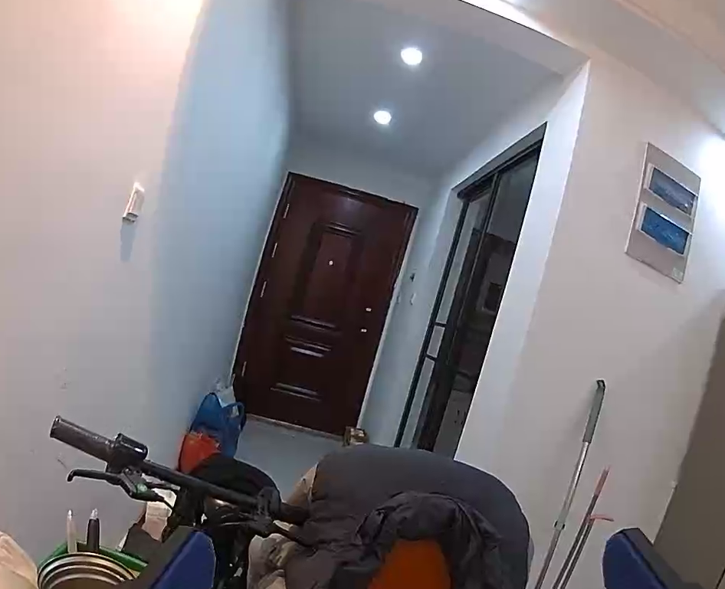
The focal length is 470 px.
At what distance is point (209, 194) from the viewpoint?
1.889 meters

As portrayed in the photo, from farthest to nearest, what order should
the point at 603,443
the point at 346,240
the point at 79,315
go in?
the point at 346,240 > the point at 603,443 > the point at 79,315

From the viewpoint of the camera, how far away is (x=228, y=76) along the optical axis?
5.130 ft

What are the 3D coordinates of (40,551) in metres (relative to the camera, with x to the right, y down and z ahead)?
(-0.806, 0.551, 0.814)

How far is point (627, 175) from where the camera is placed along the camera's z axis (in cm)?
157.7

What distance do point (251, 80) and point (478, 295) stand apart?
1579 millimetres

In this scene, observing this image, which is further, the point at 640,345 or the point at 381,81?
the point at 381,81

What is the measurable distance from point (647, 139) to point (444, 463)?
1.602m

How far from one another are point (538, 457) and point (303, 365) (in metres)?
2.824

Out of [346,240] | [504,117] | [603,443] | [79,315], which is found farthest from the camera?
[346,240]

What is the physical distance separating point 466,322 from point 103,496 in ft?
6.496

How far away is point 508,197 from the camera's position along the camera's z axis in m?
2.410

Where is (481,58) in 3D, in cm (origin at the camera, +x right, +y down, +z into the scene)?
(52.1, -115.3, 200.2)

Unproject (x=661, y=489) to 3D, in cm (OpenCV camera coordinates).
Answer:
(125.5, 76.6, 156.1)

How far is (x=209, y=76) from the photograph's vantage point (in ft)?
4.531

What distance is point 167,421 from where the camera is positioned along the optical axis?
2047 millimetres

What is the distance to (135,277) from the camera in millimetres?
1314

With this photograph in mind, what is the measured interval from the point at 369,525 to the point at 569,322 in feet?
3.786

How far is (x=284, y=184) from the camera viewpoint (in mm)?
4115

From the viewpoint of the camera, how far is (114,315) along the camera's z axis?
47.92 inches

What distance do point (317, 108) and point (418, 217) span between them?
4.730ft

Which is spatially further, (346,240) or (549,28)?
(346,240)

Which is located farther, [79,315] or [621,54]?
[621,54]
